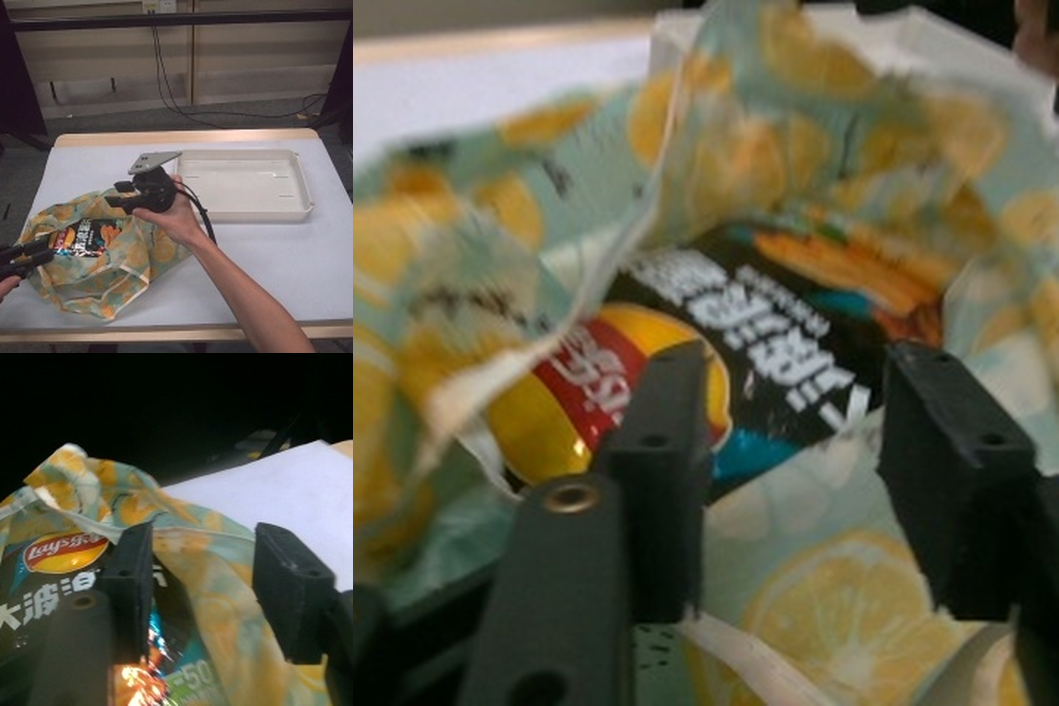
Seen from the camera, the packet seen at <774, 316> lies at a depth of 0.180 m.
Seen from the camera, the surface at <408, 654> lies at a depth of 0.062 m.
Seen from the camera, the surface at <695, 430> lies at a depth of 0.082 m.
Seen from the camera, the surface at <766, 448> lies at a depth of 0.149 m.
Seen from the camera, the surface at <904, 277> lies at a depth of 0.214 m.
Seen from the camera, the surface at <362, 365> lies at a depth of 0.124 m.
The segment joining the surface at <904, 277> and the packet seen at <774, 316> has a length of 0.060 m.
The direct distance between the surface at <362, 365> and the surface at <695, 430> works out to 0.077 m.
